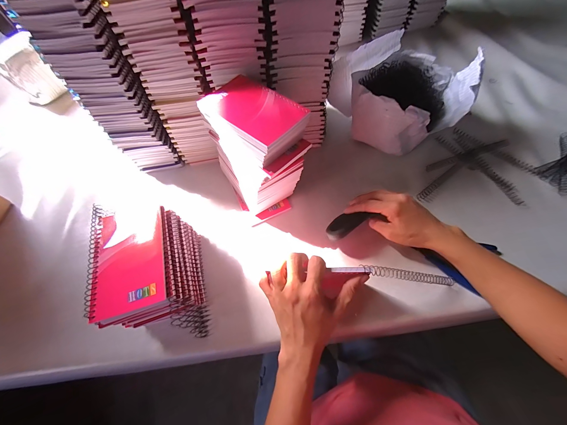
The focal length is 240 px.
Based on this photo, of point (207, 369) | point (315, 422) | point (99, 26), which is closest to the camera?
point (99, 26)

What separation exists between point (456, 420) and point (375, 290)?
206 millimetres

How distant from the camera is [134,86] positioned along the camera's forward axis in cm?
36.5

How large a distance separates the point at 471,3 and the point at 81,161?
1.149 meters

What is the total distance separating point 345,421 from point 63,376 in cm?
37.9

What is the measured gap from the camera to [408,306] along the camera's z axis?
34.7 centimetres

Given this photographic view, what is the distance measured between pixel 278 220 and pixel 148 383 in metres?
0.989

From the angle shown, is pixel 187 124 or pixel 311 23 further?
pixel 187 124

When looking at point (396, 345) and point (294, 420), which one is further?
point (396, 345)

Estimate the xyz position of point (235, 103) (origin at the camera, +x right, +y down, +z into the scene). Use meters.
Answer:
(-0.063, -0.142, 0.318)

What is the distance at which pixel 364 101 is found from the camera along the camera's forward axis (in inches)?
16.98

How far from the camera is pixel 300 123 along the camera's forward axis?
309mm

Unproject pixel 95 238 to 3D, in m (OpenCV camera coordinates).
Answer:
(-0.235, 0.033, 0.305)

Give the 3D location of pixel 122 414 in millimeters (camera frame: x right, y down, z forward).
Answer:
(-578, 724, 879)

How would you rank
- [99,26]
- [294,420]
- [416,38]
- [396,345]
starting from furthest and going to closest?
[416,38], [396,345], [99,26], [294,420]

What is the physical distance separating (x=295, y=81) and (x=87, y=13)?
0.268 m

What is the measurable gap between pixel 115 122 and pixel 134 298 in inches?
11.89

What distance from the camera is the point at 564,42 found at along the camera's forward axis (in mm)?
600

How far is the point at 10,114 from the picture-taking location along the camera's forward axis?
0.615m

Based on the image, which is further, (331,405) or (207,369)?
(207,369)

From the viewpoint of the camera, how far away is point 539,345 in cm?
27.8

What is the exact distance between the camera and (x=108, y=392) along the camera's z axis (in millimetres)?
906

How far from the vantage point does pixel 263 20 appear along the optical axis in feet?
1.001
